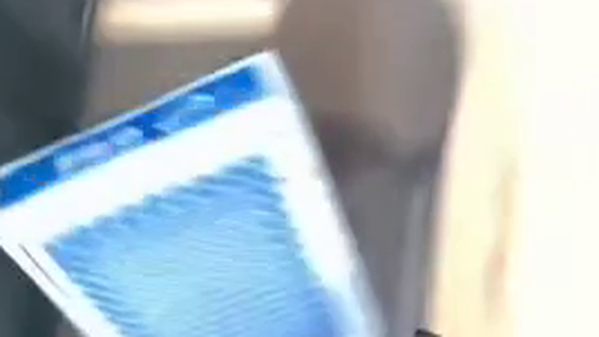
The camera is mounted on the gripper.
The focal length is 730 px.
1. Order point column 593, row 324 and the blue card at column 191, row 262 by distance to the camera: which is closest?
That would be the blue card at column 191, row 262.
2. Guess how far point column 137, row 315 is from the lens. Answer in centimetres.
I'd say 17.4 centimetres.
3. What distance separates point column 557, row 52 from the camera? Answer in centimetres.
22.4 centimetres.
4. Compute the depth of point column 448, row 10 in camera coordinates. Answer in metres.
About 0.233 metres from the camera.
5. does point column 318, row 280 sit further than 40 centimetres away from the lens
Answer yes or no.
No.
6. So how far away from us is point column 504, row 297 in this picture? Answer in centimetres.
Maybe 20.8 centimetres.
